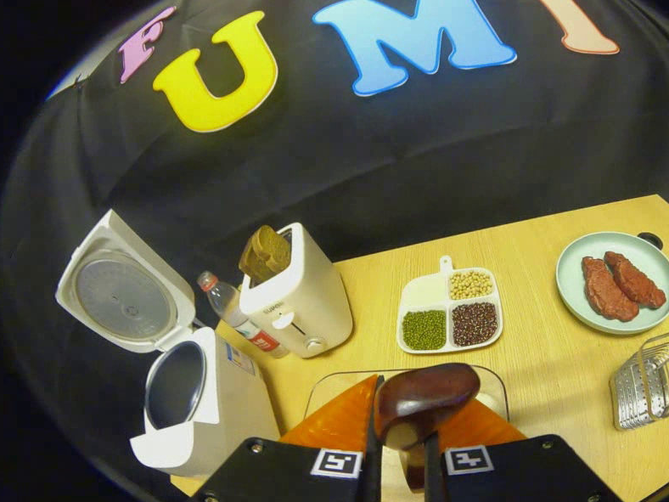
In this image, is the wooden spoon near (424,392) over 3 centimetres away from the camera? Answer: Yes.
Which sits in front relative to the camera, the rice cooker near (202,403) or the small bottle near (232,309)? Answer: rice cooker
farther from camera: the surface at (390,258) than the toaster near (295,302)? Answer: Yes.
